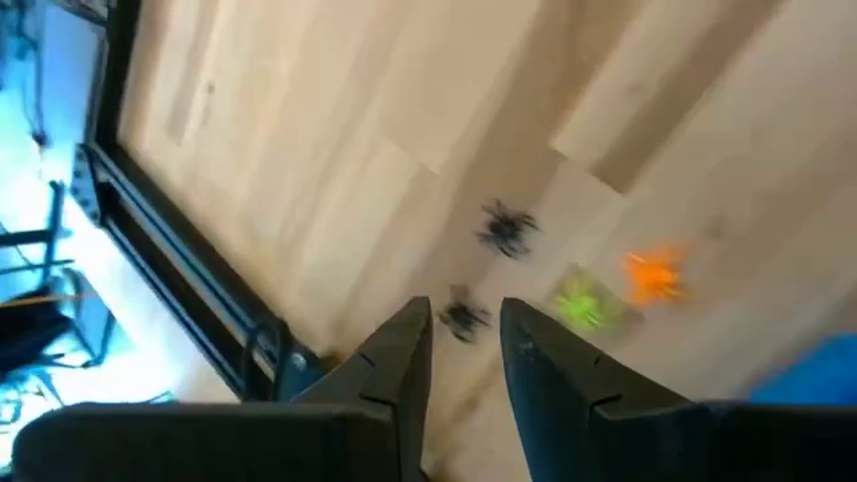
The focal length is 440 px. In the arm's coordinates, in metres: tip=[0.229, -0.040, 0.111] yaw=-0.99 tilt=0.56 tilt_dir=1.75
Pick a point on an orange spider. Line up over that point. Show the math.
Orange spider: at (655, 273)
Going straight down, the gripper lands at: (577, 251)
Gap right in the image ≈ 0.036 m
Gap up in the image ≈ -0.008 m
Image right, in the arm's axes = (cos(yaw), sin(yaw)) = (cos(-0.99), sin(-0.99)) = (0.549, -0.836)
Image up, in the arm's axes = (-sin(yaw), cos(yaw)) = (0.836, 0.549)
Move = gap right × image right + gap up × image up = 0.036 × (0.549, -0.836) + (-0.008) × (0.836, 0.549) = (0.013, -0.034) m
New position = tip + move = (0.229, -0.040) + (0.013, -0.034) = (0.242, -0.074) m
Length of the move = √(0.013² + (-0.034)²) = 0.036 m
Already lined up (within 0.02 m)? 0.036 ≥ 0.02, so no
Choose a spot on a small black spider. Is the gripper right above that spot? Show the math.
Small black spider: at (465, 319)
Going straight down, the gripper lands at: (577, 251)
Gap right in the image ≈ -0.062 m
Gap up in the image ≈ -0.045 m
Image right, in the arm's axes = (cos(yaw), sin(yaw)) = (cos(-0.99), sin(-0.99)) = (0.549, -0.836)
Image up, in the arm's axes = (-sin(yaw), cos(yaw)) = (0.836, 0.549)
Move = gap right × image right + gap up × image up = -0.062 × (0.549, -0.836) + (-0.045) × (0.836, 0.549) = (-0.072, 0.027) m
New position = tip + move = (0.229, -0.040) + (-0.072, 0.027) = (0.157, -0.013) m
Length of the move = √((-0.072)² + 0.027²) = 0.077 m
Lined up (within 0.02 m)? 0.077 ≥ 0.02, so no
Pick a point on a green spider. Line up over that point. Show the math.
Green spider: at (583, 304)
Going straight down, the gripper lands at: (577, 251)
Gap right in the image ≈ 0.004 m
Gap up in the image ≈ -0.027 m
Image right, in the arm's axes = (cos(yaw), sin(yaw)) = (cos(-0.99), sin(-0.99)) = (0.549, -0.836)
Image up, in the arm's axes = (-sin(yaw), cos(yaw)) = (0.836, 0.549)
Move = gap right × image right + gap up × image up = 0.004 × (0.549, -0.836) + (-0.027) × (0.836, 0.549) = (-0.020, -0.018) m
New position = tip + move = (0.229, -0.040) + (-0.020, -0.018) = (0.209, -0.058) m
Length of the move = √((-0.020)² + (-0.018)²) = 0.027 m
Already lined up (within 0.02 m)? 0.027 ≥ 0.02, so no
